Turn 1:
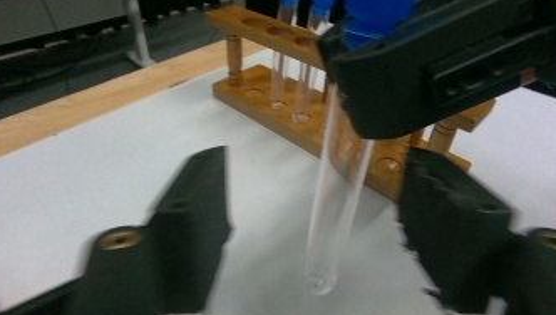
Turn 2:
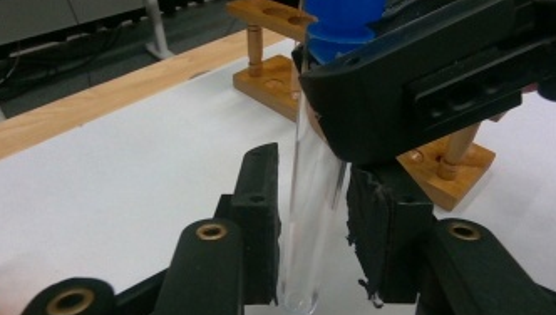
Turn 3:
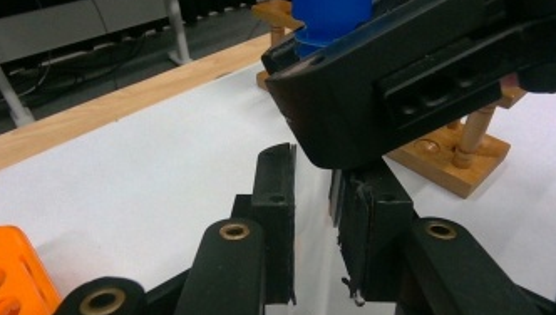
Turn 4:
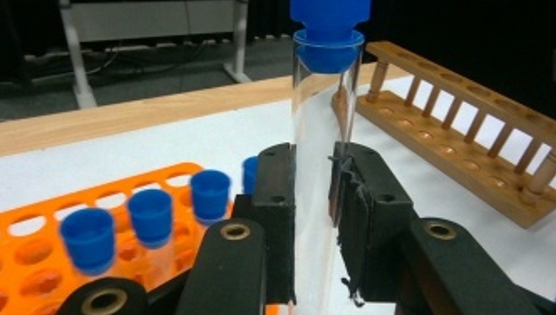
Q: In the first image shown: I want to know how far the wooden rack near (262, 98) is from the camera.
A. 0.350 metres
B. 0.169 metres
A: A. 0.350 metres
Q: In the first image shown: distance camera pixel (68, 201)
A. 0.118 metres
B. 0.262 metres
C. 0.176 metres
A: B. 0.262 metres
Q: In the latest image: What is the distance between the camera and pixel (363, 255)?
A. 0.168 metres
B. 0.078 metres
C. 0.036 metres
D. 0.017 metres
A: B. 0.078 metres
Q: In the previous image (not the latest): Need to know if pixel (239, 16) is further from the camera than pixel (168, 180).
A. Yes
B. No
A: A. Yes
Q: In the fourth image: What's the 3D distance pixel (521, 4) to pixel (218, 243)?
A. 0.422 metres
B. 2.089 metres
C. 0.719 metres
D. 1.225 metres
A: D. 1.225 metres
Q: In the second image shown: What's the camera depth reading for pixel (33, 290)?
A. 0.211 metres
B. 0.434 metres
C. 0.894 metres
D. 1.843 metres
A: A. 0.211 metres
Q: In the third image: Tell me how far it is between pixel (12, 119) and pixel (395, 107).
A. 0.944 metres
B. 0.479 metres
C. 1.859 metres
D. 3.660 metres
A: C. 1.859 metres
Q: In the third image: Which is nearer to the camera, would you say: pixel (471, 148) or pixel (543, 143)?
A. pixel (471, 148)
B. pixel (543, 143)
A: A. pixel (471, 148)
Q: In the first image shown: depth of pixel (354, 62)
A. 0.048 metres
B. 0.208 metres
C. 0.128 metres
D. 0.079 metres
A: D. 0.079 metres
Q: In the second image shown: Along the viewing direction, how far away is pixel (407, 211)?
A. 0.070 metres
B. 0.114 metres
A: A. 0.070 metres
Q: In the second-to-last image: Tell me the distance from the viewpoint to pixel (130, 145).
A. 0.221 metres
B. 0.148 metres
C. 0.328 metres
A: C. 0.328 metres
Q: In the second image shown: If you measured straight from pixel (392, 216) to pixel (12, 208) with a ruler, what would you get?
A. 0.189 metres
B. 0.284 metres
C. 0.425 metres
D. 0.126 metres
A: B. 0.284 metres
